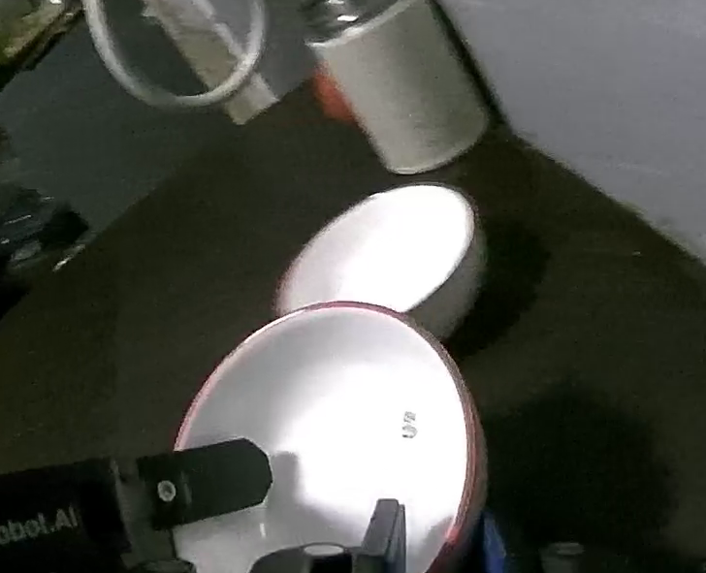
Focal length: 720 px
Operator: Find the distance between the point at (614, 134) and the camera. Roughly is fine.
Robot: The camera is 10 in from the point at (614, 134).
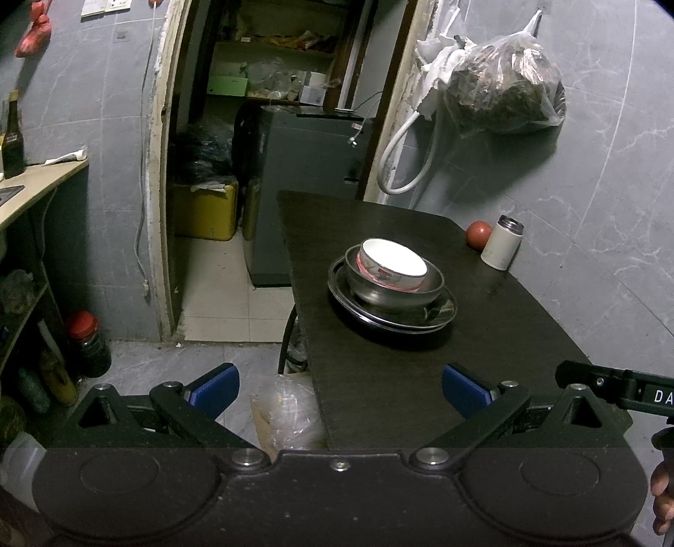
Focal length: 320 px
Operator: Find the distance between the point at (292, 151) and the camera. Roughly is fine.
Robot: The camera is 46 in from the point at (292, 151).
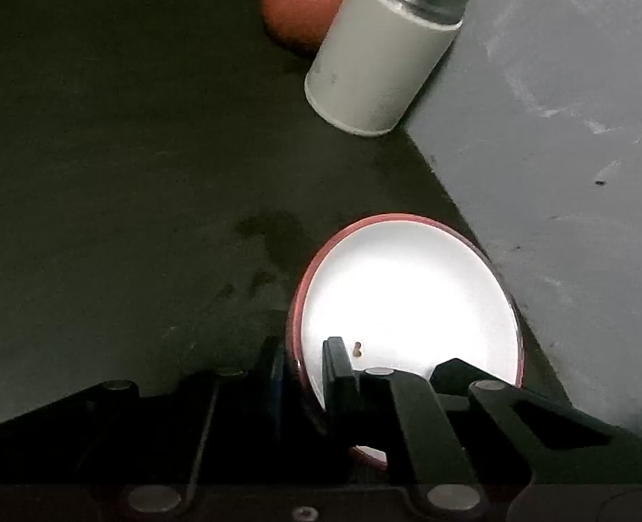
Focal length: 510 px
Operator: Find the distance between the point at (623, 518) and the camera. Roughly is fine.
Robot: The camera is 2 in from the point at (623, 518).
